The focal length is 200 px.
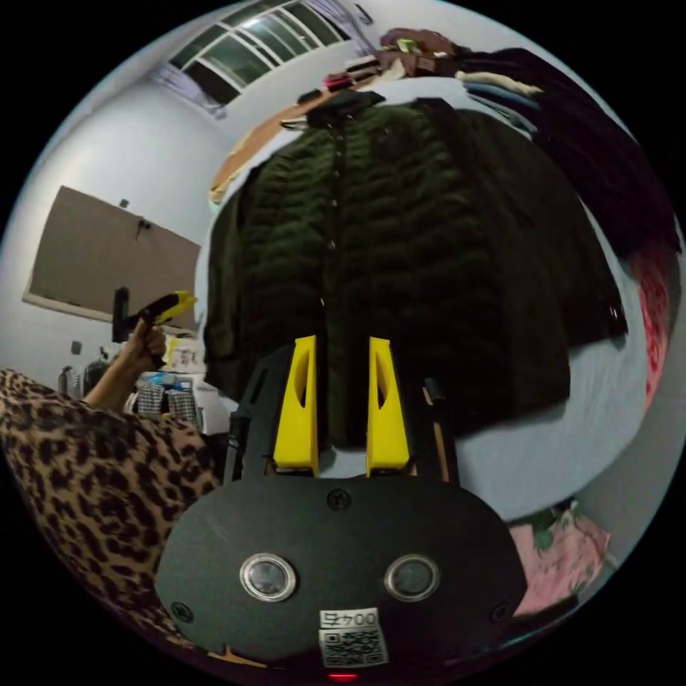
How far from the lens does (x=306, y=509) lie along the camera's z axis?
4.3 cm

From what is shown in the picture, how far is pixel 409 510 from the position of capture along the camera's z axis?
0.042 metres

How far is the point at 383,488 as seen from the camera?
48mm

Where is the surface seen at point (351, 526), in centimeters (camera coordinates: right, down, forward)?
(0.2, 4.5, 4.0)

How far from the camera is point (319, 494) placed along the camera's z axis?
0.046 m

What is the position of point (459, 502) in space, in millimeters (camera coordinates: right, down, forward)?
(33, 43, 42)

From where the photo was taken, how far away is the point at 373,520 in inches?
1.61

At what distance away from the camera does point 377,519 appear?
0.041 m

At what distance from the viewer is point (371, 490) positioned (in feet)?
0.155

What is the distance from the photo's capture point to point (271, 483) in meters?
0.048

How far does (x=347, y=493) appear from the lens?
0.155 ft
